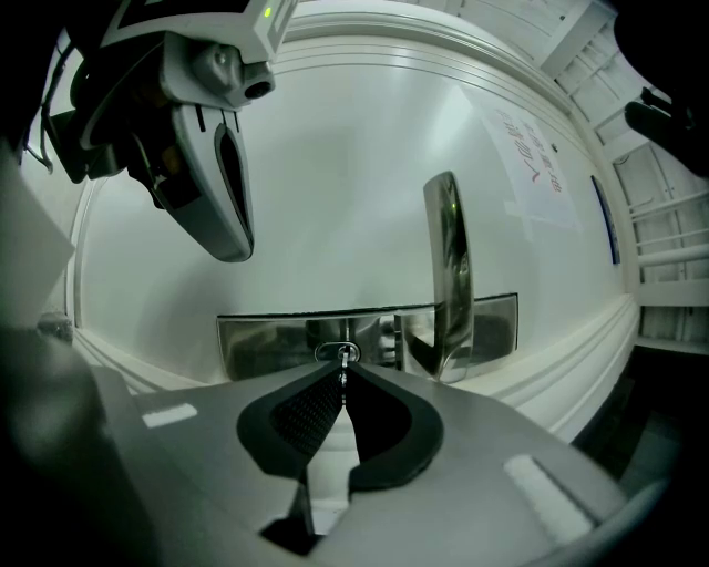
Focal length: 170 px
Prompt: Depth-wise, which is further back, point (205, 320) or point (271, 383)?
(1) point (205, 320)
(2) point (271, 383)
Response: 1

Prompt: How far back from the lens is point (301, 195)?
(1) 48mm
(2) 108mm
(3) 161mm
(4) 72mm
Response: 3

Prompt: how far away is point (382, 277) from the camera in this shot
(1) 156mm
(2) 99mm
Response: 1

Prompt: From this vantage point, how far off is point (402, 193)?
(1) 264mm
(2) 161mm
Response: 2

